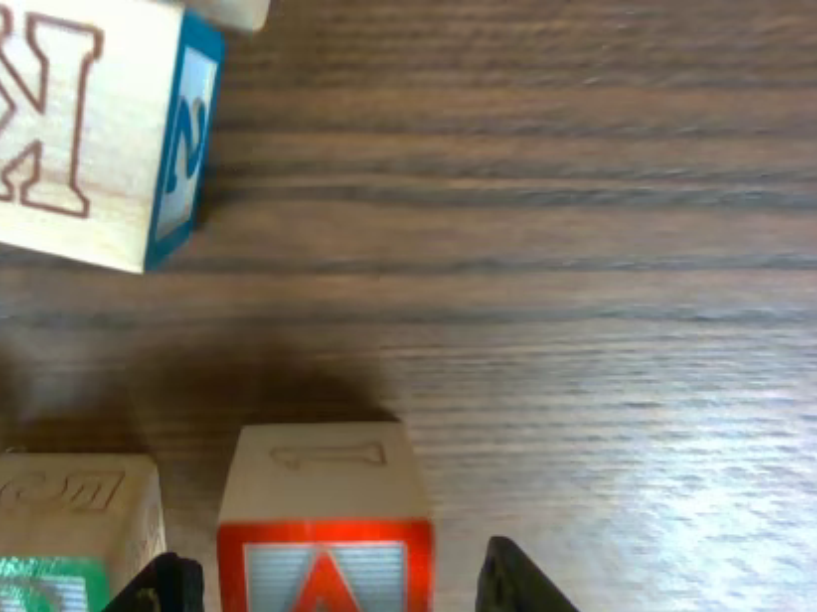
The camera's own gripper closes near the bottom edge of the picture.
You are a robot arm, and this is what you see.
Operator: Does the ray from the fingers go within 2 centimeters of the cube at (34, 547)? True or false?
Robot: false
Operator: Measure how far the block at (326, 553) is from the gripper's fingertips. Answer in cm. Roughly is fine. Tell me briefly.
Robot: roughly 1 centimeter
